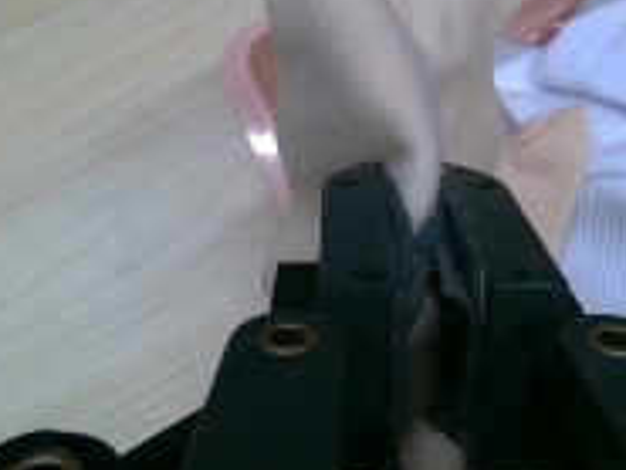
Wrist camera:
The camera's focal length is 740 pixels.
The estimated depth of the beige fabric sock at column 350, row 59 from the camera is 4.2 in.
When pixel column 570, row 62 and pixel column 516, row 393 are compared by camera distance, the farther is pixel column 570, row 62.
The z-distance from the camera to pixel column 55, row 251 is 12.2 in.
Pixel column 174, row 299 is at a depth of 11.9 in.
